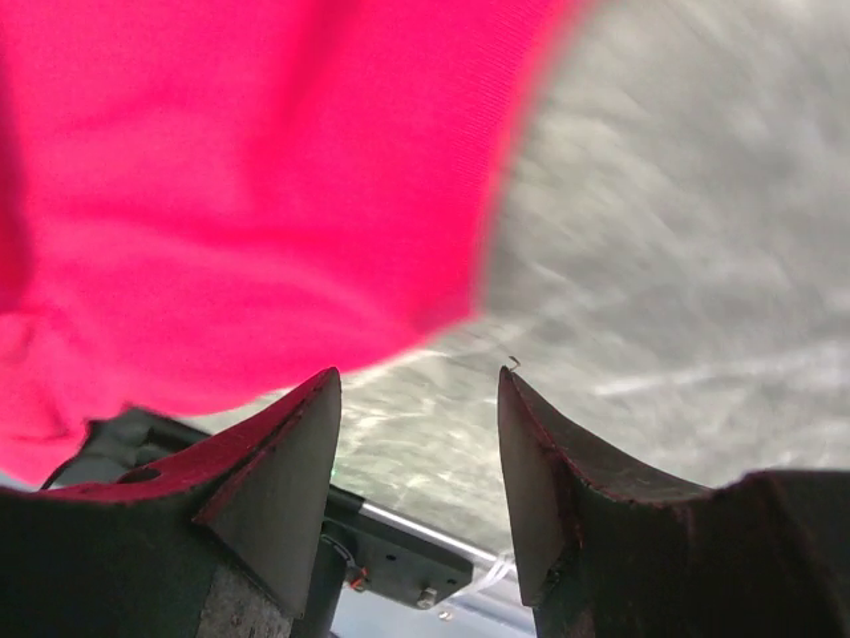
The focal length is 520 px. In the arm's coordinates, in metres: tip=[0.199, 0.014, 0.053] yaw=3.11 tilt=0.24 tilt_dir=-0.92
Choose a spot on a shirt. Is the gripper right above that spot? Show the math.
Shirt: pixel (238, 173)
Spot straight below the gripper: (441, 288)
Error right in the image: about -0.061 m
Error up in the image: about 0.042 m
Image right, in the arm's axes = (cos(yaw), sin(yaw)) = (cos(3.11), sin(3.11)) = (-1.000, 0.032)
Image up, in the arm's axes = (-sin(yaw), cos(yaw)) = (-0.032, -1.000)
Move = error right * image right + error up * image up = -0.061 * (-1.000, 0.032) + 0.042 * (-0.032, -1.000) = (0.060, -0.044) m
Target = tip + move = (0.199, 0.014) + (0.060, -0.044) = (0.259, -0.030) m
Length of the move = sqrt(0.060^2 + (-0.044)^2) = 0.074 m
Lined up (within 0.02 m)? 0.074 >= 0.02, so no
